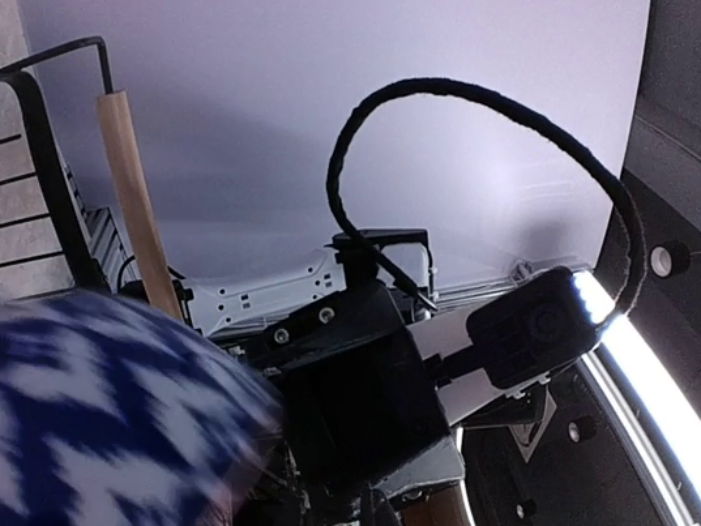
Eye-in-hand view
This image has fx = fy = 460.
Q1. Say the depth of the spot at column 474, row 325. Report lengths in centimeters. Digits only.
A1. 17.8

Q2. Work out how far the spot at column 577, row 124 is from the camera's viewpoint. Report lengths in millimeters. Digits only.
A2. 710

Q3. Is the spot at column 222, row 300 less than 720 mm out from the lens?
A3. yes

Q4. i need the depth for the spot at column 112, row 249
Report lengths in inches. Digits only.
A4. 26.0

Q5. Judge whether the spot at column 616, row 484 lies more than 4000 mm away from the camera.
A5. no

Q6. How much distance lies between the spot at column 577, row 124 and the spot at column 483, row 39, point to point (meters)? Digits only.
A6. 0.242

